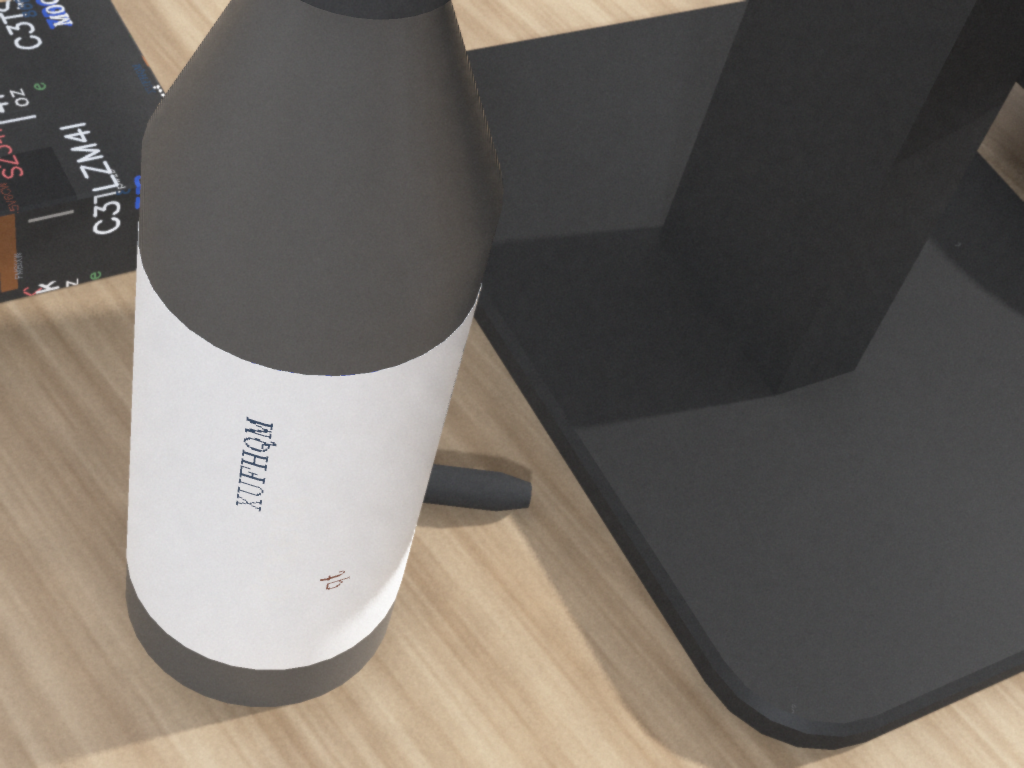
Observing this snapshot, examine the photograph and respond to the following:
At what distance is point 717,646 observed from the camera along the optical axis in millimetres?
340

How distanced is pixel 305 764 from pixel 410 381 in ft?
0.33

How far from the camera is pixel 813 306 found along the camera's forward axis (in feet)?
1.20

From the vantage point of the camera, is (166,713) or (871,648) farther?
(871,648)

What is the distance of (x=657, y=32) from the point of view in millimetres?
473

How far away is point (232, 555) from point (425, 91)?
0.10 meters

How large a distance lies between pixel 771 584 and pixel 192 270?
16.8 cm

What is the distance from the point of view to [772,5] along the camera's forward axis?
35.3cm

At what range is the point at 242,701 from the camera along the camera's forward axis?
1.046 ft

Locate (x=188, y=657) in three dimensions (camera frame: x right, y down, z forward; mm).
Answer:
(-62, 53, 312)

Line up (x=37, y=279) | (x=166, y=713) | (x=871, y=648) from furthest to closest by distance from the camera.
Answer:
(x=37, y=279) > (x=871, y=648) > (x=166, y=713)

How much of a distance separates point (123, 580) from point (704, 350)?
149 mm

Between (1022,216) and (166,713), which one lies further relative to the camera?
(1022,216)

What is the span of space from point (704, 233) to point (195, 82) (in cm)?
19.2

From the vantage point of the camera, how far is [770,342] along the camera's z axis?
385mm

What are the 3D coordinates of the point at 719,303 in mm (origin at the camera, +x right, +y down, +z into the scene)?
(51, -20, 399)

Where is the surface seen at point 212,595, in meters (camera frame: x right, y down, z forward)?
(-0.054, 0.038, 0.292)

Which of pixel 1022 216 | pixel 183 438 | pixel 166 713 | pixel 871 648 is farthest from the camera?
pixel 1022 216

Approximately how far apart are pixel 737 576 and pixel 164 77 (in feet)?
0.67

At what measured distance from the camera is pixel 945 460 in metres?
0.39

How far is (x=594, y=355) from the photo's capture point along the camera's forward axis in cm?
38.6

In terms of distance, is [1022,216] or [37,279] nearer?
[37,279]

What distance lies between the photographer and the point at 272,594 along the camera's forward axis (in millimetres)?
289
